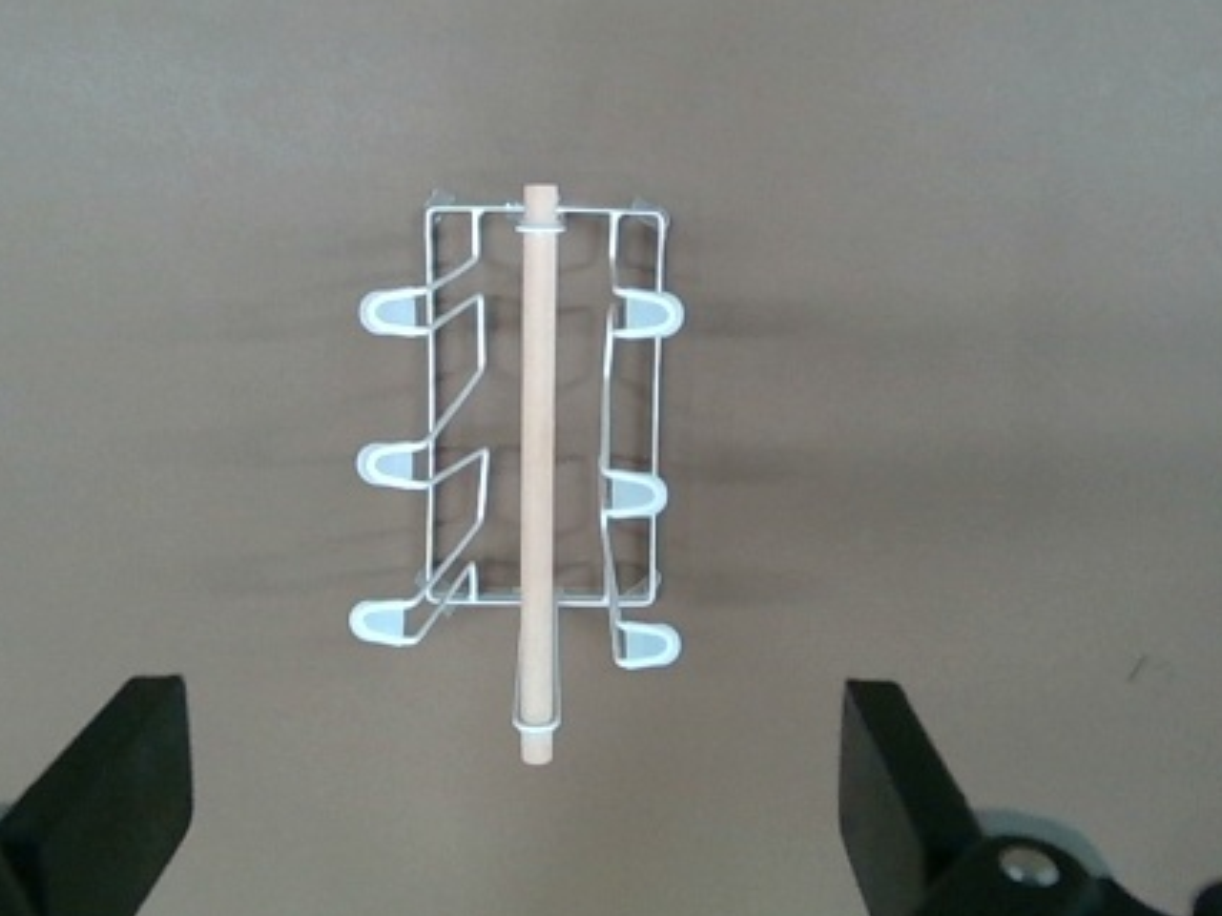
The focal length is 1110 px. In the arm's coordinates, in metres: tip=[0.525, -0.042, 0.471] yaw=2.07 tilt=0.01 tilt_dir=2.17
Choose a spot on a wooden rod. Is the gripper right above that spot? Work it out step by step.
Wooden rod: pixel (539, 198)
Where the gripper would land: (552, 415)
Gap right in the image ≈ -0.003 m
Gap up in the image ≈ 0.089 m
Image right, in the arm's axes = (cos(yaw), sin(yaw)) = (cos(2.07), sin(2.07)) = (-0.479, 0.878)
Image up, in the arm's axes = (-sin(yaw), cos(yaw)) = (-0.878, -0.479)
Move = gap right × image right + gap up × image up = -0.003 × (-0.479, 0.878) + 0.089 × (-0.878, -0.479) = (-0.077, -0.045) m
New position = tip + move = (0.525, -0.042) + (-0.077, -0.045) = (0.448, -0.087) m
Distance to move = √((-0.077)² + (-0.045)²) = 0.089 m
Lined up (within 0.02 m)? 0.089 ≥ 0.02, so no
